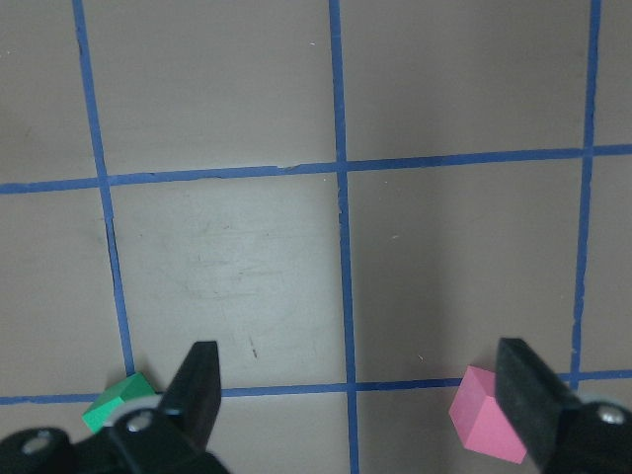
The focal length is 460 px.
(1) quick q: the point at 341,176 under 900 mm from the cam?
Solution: yes
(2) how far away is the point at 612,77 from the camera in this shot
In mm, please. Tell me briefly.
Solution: Around 442 mm.
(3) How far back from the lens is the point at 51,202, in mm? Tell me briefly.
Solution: About 470 mm.
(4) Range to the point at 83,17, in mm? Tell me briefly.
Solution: 440 mm, roughly.
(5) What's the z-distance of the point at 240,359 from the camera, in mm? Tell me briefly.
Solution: It's about 497 mm away.
